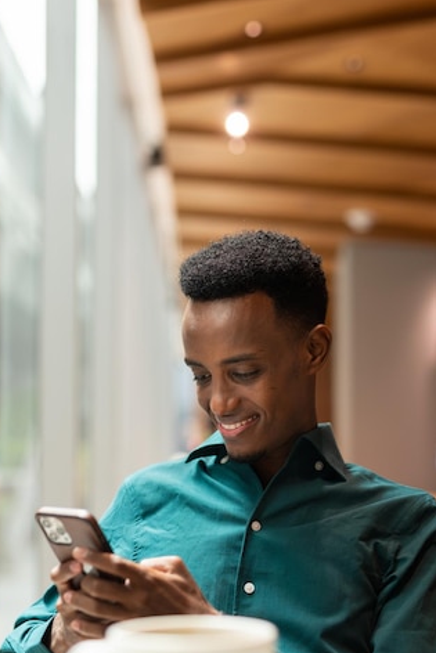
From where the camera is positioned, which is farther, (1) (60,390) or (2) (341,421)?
(2) (341,421)

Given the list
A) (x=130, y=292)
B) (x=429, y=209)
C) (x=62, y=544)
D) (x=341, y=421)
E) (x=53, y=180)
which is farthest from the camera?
(x=341, y=421)

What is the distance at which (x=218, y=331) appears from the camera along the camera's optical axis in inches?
63.7

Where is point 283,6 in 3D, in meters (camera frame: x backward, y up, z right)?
(-5.25, 1.47, 0.30)

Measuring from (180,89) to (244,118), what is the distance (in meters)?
0.47

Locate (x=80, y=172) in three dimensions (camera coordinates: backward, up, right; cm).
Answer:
(-487, 66, -58)

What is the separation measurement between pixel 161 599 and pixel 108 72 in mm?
4303

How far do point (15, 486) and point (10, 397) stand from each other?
33.1 inches

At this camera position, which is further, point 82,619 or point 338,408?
point 338,408

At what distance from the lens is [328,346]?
1784 mm

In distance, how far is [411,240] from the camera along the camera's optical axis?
11.2 m

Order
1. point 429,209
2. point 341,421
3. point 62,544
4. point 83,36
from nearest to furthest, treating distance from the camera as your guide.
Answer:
1. point 62,544
2. point 83,36
3. point 429,209
4. point 341,421

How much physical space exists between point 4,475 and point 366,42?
3.34 m

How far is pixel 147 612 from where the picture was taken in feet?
4.09

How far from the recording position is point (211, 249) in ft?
5.68

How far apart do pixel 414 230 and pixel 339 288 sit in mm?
1456

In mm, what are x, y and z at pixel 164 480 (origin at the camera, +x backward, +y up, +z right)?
(-1746, -238, -83)

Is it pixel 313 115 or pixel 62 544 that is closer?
pixel 62 544

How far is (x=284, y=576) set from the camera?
1574 millimetres

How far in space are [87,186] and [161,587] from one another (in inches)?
162

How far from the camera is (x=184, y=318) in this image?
1660mm

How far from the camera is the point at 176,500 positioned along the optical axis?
171 cm

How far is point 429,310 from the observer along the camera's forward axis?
11.3m
